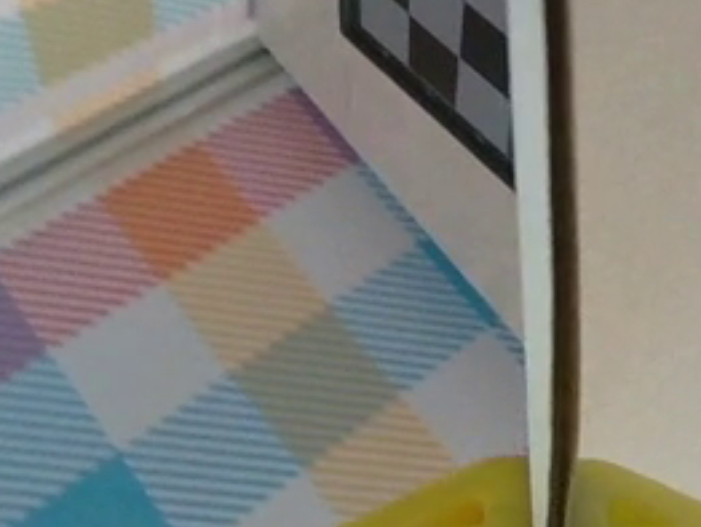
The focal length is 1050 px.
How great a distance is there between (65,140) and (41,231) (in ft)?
0.226

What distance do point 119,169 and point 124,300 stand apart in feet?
0.348

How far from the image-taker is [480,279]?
2.471ft

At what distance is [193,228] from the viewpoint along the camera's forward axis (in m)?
0.832

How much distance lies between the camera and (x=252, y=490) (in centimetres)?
75.8

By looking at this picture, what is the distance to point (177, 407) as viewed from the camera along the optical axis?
2.552 feet

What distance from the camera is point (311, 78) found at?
0.802 meters

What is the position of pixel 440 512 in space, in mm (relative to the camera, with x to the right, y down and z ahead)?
(7, 19, 83)

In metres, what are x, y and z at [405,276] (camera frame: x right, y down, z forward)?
(0.044, 0.009, 0.830)

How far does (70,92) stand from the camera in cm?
78.4

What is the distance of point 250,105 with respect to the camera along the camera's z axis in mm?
879

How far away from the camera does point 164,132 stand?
2.798 ft

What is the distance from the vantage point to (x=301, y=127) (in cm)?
87.7

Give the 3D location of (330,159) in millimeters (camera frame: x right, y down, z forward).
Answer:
(-15, -86, 868)
